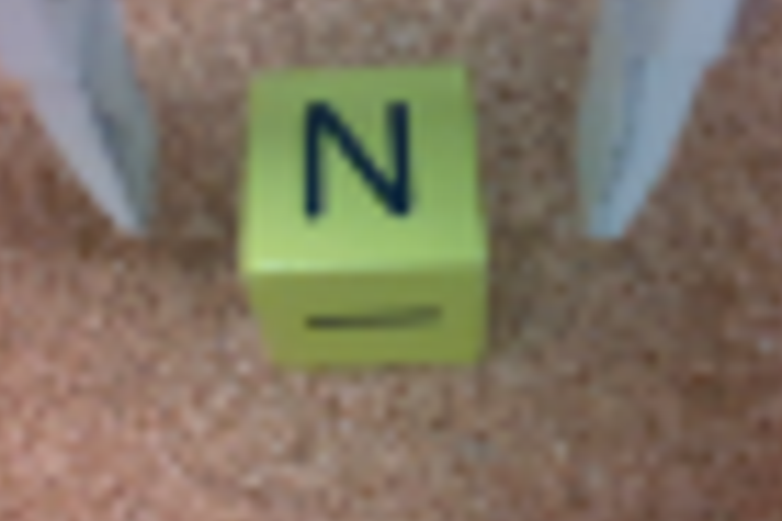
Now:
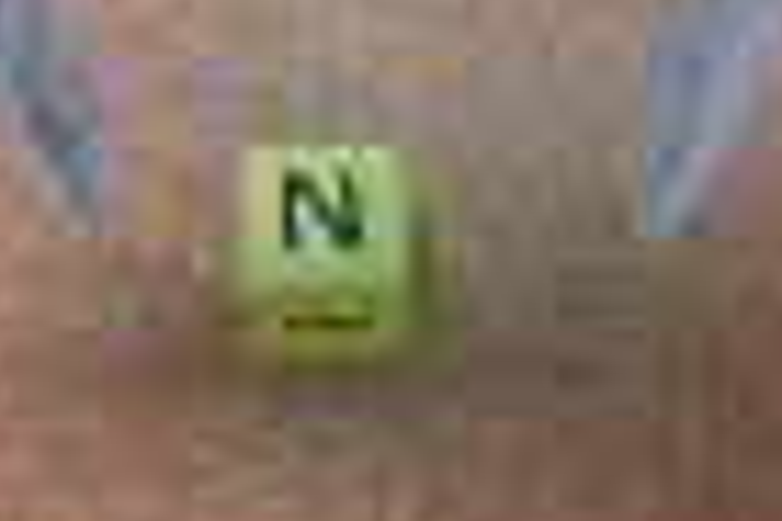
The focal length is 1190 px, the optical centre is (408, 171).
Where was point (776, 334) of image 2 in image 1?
out of view
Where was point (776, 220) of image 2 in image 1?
out of view
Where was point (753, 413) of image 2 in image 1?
out of view
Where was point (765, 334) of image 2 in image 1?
out of view
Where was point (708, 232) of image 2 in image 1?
out of view
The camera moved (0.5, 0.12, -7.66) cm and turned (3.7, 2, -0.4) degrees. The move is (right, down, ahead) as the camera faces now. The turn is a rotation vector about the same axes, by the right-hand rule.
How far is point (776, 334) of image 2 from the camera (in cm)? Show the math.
In image 1: out of view, so can't triangulate
Depth ≈ 27.7 cm
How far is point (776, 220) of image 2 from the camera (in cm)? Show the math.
In image 1: out of view, so can't triangulate
Depth ≈ 29.5 cm
